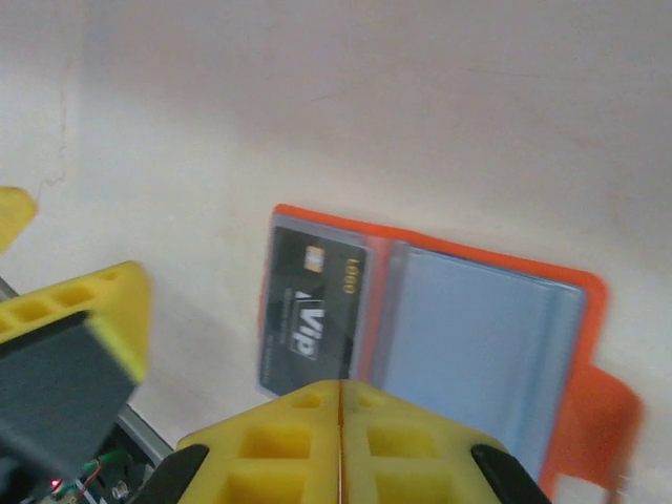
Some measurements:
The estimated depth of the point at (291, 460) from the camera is 6.0 centimeters.
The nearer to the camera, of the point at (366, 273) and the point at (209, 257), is the point at (366, 273).
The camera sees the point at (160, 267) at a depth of 27.8 centimeters.
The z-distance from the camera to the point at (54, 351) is 11.1 centimeters.
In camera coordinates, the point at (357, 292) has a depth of 17.9 centimeters.
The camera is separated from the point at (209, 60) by 22.8 centimeters.
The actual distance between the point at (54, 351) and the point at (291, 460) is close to 8.6 centimeters.
